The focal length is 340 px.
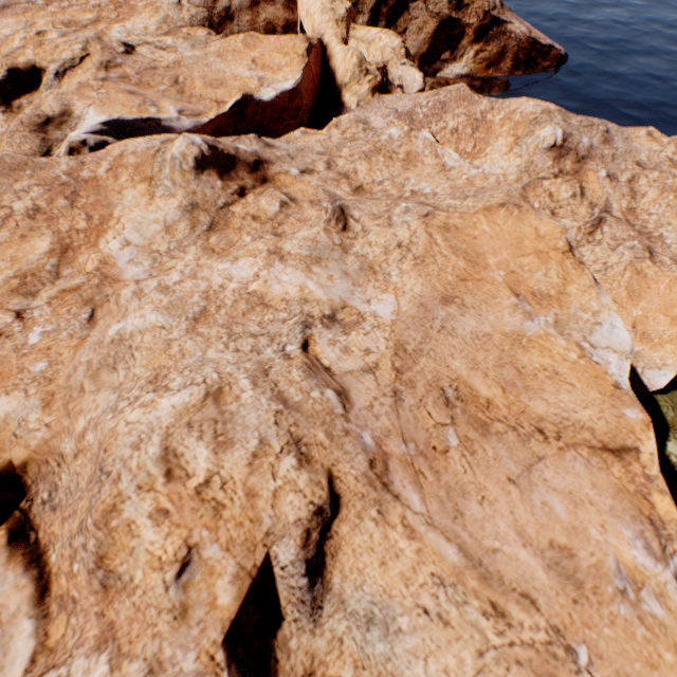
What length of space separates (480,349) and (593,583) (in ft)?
26.7

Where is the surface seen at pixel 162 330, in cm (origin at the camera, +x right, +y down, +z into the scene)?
(-772, -35, 1483)

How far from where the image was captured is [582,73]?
49.4m

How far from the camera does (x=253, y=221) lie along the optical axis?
19125mm

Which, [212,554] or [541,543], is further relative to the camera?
[541,543]

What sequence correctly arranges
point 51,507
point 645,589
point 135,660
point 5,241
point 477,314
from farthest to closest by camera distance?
1. point 5,241
2. point 477,314
3. point 51,507
4. point 645,589
5. point 135,660

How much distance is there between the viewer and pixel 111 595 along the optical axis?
9.42 meters

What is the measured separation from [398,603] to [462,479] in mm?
4242

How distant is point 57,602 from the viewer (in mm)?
9828

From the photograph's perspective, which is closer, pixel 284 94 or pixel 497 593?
pixel 497 593

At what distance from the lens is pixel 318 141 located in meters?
26.2

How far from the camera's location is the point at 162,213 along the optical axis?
62.2ft

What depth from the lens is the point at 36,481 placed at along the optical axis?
1207 centimetres

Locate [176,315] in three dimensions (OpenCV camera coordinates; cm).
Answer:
(-733, -103, 1528)

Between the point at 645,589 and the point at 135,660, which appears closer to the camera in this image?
the point at 135,660

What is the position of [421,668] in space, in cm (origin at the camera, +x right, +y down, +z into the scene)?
(223, 883, 907)

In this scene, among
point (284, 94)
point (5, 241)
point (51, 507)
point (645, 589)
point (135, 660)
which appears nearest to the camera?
point (135, 660)

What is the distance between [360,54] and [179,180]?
27.9 metres

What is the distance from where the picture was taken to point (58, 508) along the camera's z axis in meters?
11.3

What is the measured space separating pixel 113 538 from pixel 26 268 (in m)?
14.8

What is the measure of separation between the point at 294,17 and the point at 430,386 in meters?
52.2

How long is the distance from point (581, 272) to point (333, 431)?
543 inches

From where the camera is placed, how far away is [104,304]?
16.3 meters
